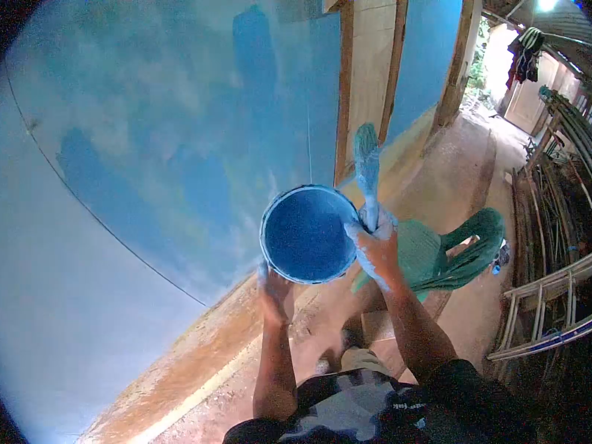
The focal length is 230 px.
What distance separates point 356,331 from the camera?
4.269 feet

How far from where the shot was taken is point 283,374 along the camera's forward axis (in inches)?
15.22

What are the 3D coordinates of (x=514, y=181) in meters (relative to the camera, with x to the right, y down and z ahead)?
(2.736, -0.548, 1.828)

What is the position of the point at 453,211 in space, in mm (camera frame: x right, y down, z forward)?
(1344, -97, 1611)

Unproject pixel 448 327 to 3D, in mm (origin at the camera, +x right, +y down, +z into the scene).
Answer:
(1177, 818, 1336)

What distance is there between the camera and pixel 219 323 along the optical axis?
0.832m

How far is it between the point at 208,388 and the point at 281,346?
124.3 centimetres

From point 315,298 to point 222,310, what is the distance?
84.4cm

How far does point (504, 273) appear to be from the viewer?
1265 mm

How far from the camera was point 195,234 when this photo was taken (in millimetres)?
503

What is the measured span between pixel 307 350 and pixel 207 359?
648 millimetres

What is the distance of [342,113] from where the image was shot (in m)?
0.666

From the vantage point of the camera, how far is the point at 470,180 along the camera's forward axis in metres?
1.943

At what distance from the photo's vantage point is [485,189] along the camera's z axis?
187.3 cm

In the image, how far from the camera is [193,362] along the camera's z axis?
0.832 meters
